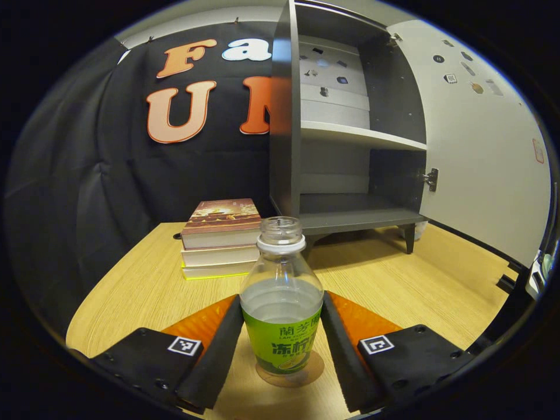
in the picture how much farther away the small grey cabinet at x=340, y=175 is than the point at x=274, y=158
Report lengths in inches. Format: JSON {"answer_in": 3.3}
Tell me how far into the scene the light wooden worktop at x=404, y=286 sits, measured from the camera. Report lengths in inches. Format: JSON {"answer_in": 11.9}
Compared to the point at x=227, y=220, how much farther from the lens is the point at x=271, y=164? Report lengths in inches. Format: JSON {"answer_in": 7.3}
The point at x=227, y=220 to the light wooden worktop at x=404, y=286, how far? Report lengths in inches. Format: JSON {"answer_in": 16.7}
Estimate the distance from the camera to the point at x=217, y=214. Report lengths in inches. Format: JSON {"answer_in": 17.6}
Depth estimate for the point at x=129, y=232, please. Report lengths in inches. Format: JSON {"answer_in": 27.3}
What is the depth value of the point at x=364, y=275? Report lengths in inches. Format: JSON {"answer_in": 14.2}
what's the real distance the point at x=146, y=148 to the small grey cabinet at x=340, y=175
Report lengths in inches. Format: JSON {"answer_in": 32.3}
